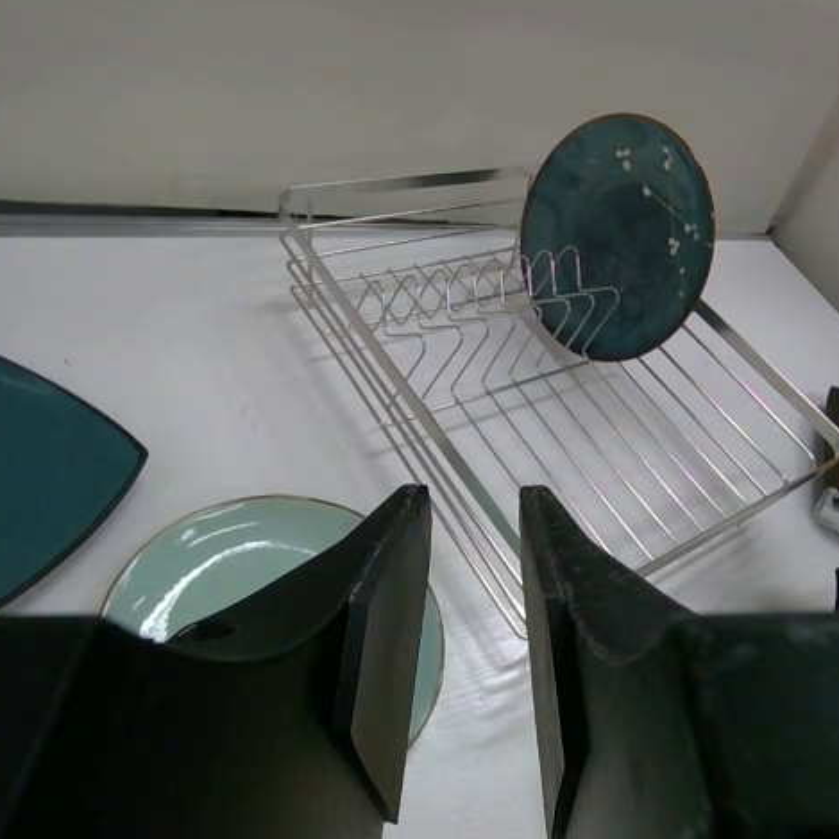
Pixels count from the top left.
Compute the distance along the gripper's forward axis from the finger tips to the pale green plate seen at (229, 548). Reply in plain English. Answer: 13.8 centimetres ahead.
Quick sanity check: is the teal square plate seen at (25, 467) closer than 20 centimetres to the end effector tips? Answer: no
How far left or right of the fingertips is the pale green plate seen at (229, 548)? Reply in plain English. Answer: Roughly 16.7 centimetres left for the pale green plate seen at (229, 548).
